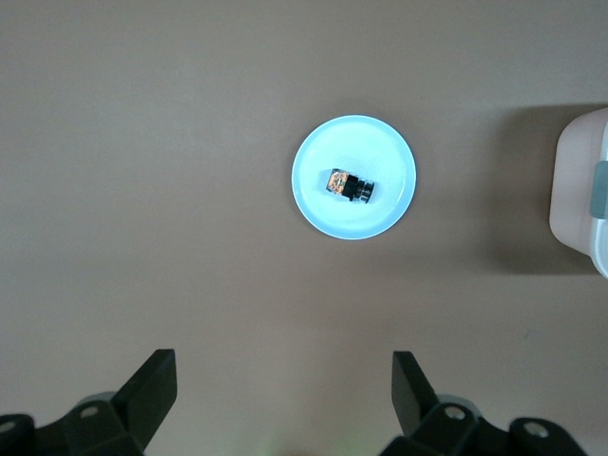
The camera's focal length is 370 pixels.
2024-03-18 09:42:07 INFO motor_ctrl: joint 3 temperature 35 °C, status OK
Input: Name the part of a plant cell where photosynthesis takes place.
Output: The chloroplast
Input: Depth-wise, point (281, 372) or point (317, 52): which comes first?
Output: Depth-wise, of point (281, 372) and point (317, 52), the nearer is point (317, 52).
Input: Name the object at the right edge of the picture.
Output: It looks like a pale plastic container with a blue-grey clip on its side.
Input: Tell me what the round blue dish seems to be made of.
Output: It seems to be made of plastic.
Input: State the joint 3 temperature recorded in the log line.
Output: The joint 3 temperature was 35 °C.
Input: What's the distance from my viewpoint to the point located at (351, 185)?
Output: By my estimate, the point located at (351, 185) is 54.2 centimeters from the camera.
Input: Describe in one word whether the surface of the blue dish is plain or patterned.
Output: Plain
